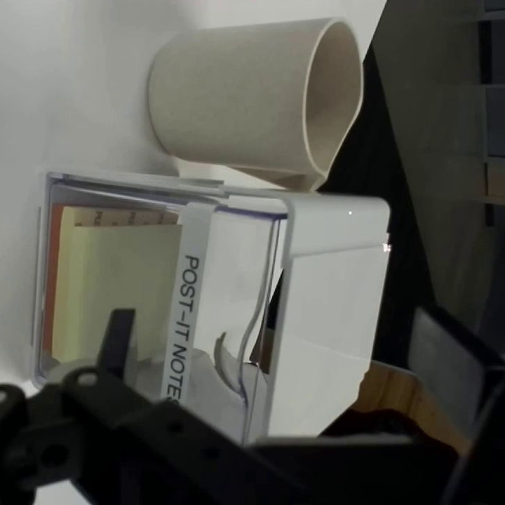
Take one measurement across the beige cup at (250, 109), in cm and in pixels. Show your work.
Physical size ≈ 12.4 cm
Edge pixels: (149, 116), (361, 102)
Apparent size = √((361 - 149)² + (116 - 102)²) = 212 px
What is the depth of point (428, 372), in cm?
15.0
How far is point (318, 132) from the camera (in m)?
0.309
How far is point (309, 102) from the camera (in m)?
0.314
